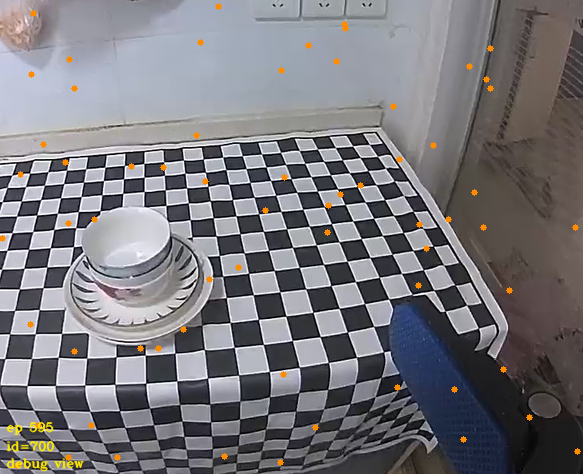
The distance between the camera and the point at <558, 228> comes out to 75.1 centimetres.
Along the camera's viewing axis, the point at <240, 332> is 66.4 centimetres out.
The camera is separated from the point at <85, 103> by 93.0 centimetres.
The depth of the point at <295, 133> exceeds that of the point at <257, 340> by 38.9 centimetres.
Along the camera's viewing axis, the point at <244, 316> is 68.6 centimetres out.
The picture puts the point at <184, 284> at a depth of 66.0 centimetres.
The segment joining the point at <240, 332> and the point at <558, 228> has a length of 54.6 centimetres.
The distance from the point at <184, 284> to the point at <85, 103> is 51.8 centimetres.
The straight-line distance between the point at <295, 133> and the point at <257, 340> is 53.5 centimetres.
